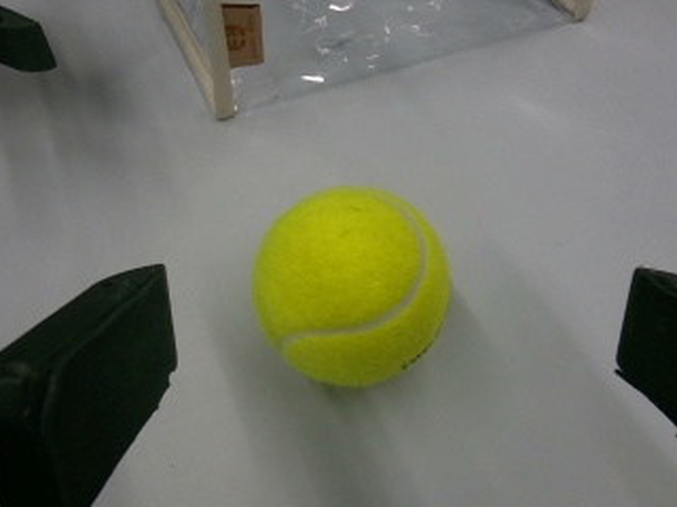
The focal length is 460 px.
**Question:** If I poke the right side of the tennis ball at (x=350, y=279), as seen in the image, does it move closer to the small tan label at (x=238, y=45)?
**Answer:** yes

**Question:** Would the tennis ball at (x=350, y=279) have a bigger row number than the small tan label at (x=238, y=45) in an image array where row 0 is the top?
**Answer:** yes

**Question:** If a tape measure were stretched from the small tan label at (x=238, y=45) to the tennis ball at (x=350, y=279), which way would it unroll in the image, left or right?
**Answer:** right

